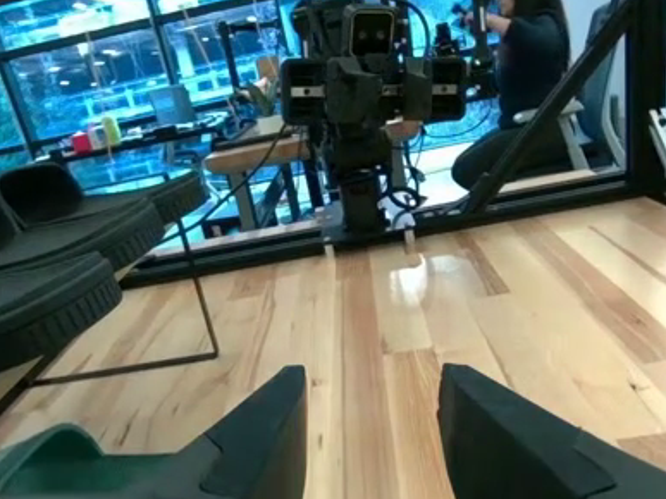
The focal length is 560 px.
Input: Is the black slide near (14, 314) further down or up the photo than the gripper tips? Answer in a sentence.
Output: In the photo, the black slide near (14, 314) appears further up.
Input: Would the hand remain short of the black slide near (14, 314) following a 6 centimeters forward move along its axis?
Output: Yes
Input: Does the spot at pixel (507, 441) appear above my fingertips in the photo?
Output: No.
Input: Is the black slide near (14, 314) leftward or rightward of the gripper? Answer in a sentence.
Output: Horizontally, the black slide near (14, 314) is offset from the gripper to the left.
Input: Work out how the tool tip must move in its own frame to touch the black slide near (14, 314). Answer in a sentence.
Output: Using the gripper's own axes, the move from the fingertips to the black slide near (14, 314) is 12.9 centimeters left, 2.4 centimeters down and 9.9 centimeters forward.
